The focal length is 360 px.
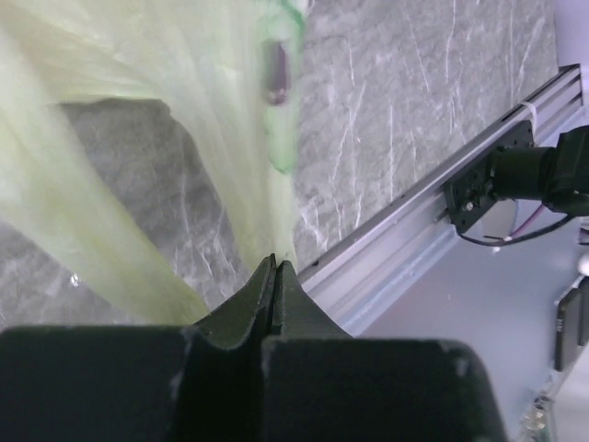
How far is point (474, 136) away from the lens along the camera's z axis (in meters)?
0.433

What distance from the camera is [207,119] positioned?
0.247 m

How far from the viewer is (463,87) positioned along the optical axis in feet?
1.337

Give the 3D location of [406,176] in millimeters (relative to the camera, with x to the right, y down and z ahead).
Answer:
(117, -49, 372)

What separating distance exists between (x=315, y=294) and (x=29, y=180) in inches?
8.84

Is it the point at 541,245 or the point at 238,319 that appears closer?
the point at 238,319

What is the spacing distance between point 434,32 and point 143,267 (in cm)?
35.9

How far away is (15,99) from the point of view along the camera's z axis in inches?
7.47

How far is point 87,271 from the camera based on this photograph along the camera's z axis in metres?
0.219

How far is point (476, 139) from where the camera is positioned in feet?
1.427

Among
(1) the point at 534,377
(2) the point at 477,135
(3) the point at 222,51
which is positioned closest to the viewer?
(3) the point at 222,51

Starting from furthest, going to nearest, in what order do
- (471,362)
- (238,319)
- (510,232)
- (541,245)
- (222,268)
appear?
(541,245) → (510,232) → (222,268) → (238,319) → (471,362)

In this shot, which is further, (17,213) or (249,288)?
(17,213)

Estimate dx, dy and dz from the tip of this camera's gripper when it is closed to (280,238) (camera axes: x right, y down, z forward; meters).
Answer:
(-0.005, -0.005, 0.145)

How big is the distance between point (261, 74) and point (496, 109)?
340 mm

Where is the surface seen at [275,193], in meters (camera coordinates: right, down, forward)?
(-0.014, -0.023, 0.287)

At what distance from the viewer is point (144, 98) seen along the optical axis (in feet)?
0.733

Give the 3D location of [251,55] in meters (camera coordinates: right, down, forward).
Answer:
(-0.030, -0.120, 0.258)

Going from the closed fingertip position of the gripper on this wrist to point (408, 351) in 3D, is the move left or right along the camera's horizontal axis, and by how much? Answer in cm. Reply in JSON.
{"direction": "right", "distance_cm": 1.6}

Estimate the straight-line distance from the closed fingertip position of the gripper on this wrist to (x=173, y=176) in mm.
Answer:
127

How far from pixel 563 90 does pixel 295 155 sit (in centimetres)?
51.3

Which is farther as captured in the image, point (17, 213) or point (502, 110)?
point (502, 110)

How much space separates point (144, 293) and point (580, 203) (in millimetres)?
400

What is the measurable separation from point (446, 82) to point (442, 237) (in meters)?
0.172

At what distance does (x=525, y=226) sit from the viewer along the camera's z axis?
54.2cm

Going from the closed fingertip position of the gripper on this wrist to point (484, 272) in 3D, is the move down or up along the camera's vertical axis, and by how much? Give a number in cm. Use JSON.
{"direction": "down", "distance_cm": 4.8}

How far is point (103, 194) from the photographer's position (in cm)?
21.9
